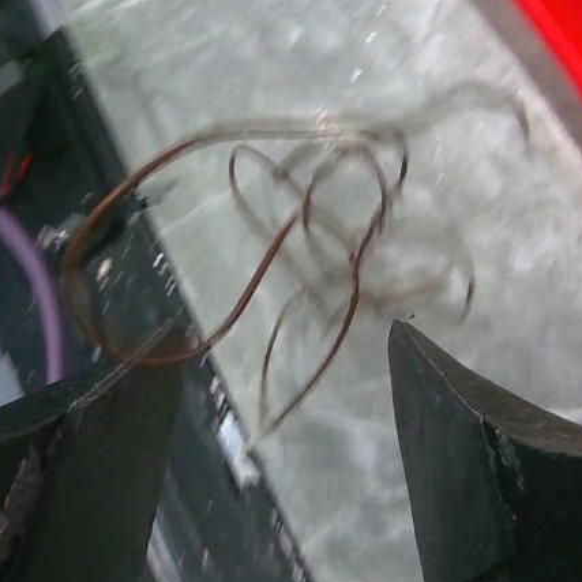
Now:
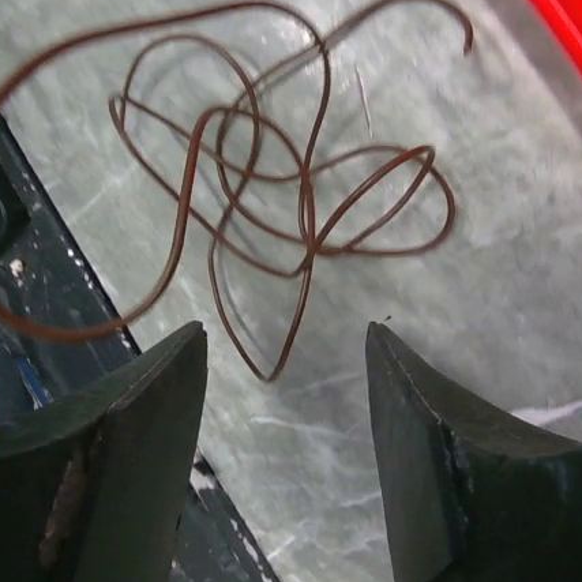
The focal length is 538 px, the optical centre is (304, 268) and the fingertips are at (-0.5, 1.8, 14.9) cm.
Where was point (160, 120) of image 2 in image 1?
[259, 157]
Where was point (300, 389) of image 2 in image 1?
[354, 386]
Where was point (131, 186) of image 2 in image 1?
[224, 207]
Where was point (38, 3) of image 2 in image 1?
[169, 57]
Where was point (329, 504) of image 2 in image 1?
[368, 495]
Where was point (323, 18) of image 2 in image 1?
[409, 91]
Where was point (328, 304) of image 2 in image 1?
[385, 314]
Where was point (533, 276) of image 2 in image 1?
[563, 297]
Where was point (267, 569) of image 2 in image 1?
[300, 558]
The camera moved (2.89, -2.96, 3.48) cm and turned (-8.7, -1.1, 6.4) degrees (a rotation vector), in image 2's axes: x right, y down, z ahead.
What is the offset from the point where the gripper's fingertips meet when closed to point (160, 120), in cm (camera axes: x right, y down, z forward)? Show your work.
In image 1: (259, 157)
Lens distortion: small
With the camera's turn undone = (259, 157) rotated by (8.7, 1.1, -6.4) degrees = (250, 74)
Shift in x = 250 - 160 = 90 px
Pixels from centre = 250 - 304 = -54 px
Depth = (focal length * move right - pixels from centre * move ahead) / shift = (538 * 2.89 - (-54) * 3.48) / 90 = (1554.82 - (-187.92)) / 90 = 1742.74 / 90 = 19.4 cm
Right of the camera = (x - centre x) * depth / focal length = (160 - 304) * 19.4 / 538 = -5.2 cm
Down from the camera = (y - centre y) * depth / focal length = (120 - 268) * 19.4 / 538 = -5.3 cm
Offset = (right, down, depth) - fingertips = (-5.2, -5.3, 19.4) - (-0.5, 1.8, 14.9) = (-4.7, -7.1, 4.5) cm
Is that point where the fingertips would close? no
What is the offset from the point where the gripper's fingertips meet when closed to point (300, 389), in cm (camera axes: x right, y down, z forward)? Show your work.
In image 1: (354, 386)
Lens distortion: small
With the camera's turn undone = (354, 386) rotated by (8.7, 1.1, -6.4) degrees = (371, 296)
Shift in y = 296 - 389 = -93 px
Pixels from centre = 296 - 268 = 28 px
Depth = (focal length * move down - pixels from centre * move ahead) / shift = (538 * (-2.96) - 28 * 3.48) / (-93) = (-1592.48 - 97.44) / (-93) = -1689.92 / (-93) = 18.2 cm
Right of the camera = (x - centre x) * depth / focal length = (300 - 304) * 18.2 / 538 = -0.1 cm
Down from the camera = (y - centre y) * depth / focal length = (389 - 268) * 18.2 / 538 = 4.1 cm
Offset = (right, down, depth) - fingertips = (-0.1, 4.1, 18.2) - (-0.5, 1.8, 14.9) = (0.4, 2.3, 3.3) cm
Is that point where the fingertips would close? no
